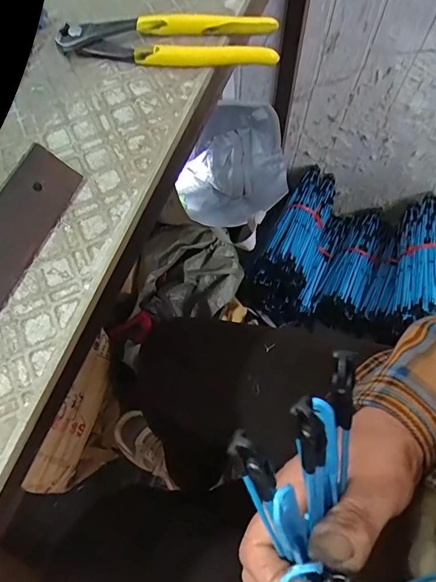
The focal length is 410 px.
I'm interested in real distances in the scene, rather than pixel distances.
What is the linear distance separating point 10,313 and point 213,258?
0.662 m

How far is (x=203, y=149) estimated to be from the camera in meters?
1.065

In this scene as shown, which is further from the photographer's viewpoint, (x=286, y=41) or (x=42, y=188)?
(x=286, y=41)

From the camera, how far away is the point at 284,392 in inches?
16.61

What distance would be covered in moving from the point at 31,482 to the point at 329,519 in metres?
0.751

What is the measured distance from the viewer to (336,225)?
107.1 cm

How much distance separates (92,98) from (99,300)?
161 mm

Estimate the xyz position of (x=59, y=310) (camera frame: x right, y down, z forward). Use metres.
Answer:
(-0.093, 0.011, 0.241)

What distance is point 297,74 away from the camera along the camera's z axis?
2.651 ft

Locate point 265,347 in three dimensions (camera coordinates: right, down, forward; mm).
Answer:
(48, 56, 411)

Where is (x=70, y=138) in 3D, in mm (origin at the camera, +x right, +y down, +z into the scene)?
(-104, -108, 291)

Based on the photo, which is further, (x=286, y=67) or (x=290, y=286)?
(x=290, y=286)

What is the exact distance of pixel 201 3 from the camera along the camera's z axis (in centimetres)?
35.0

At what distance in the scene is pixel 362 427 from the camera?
0.223 meters

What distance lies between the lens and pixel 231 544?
390 mm

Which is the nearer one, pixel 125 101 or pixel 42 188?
pixel 42 188

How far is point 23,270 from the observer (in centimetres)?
25.1

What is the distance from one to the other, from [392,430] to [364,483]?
1.79 inches

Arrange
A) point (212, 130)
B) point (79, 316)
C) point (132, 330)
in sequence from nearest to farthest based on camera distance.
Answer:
point (79, 316), point (132, 330), point (212, 130)

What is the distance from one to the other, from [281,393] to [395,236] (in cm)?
78.3

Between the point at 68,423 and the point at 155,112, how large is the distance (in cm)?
68.1

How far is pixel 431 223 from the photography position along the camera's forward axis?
35.83 inches

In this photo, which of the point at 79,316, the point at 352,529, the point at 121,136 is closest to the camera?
the point at 352,529
